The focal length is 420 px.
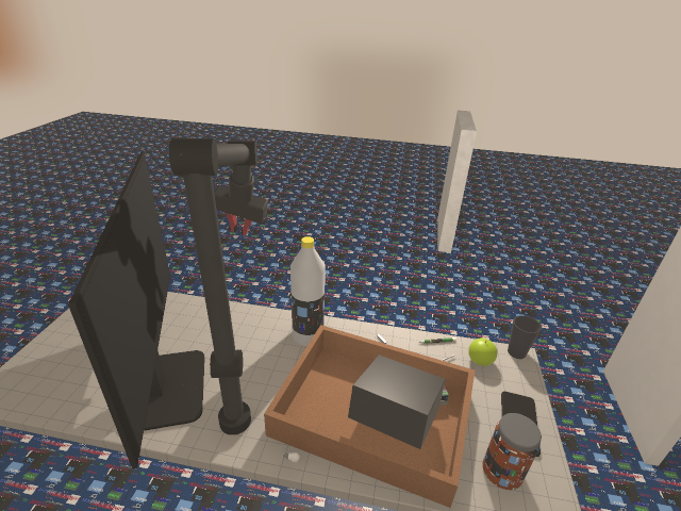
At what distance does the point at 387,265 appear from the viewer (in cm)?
283.1

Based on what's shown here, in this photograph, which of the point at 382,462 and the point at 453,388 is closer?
the point at 382,462

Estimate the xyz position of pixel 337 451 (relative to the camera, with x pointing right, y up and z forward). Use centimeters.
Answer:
(-0.5, -39.6, 84.9)

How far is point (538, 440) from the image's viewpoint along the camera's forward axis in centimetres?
77.8

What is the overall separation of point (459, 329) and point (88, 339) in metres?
2.044

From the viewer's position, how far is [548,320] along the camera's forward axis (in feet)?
7.912

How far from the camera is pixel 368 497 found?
2.690 feet

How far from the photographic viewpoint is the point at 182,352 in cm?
110.1

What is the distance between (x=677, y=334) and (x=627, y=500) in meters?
0.645

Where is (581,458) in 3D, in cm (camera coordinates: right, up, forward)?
(97.1, -81.7, 169.7)

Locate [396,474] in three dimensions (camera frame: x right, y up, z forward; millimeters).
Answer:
(108, -423, 815)

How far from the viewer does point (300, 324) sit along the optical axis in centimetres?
111.5

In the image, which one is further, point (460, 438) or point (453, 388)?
point (453, 388)

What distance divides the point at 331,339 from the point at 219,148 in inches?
24.00

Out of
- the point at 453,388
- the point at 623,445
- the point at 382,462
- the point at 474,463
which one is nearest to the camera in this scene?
the point at 382,462

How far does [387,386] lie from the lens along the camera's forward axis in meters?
0.881

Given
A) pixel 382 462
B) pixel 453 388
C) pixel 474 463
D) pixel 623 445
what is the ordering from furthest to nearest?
pixel 623 445 → pixel 453 388 → pixel 474 463 → pixel 382 462

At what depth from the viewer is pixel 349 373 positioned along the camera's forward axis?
3.525 ft

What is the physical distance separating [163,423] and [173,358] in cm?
19.5

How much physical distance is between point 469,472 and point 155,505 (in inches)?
46.57

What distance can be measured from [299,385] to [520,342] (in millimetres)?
587

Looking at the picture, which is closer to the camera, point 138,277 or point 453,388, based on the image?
point 138,277

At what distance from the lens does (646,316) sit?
70.97 inches
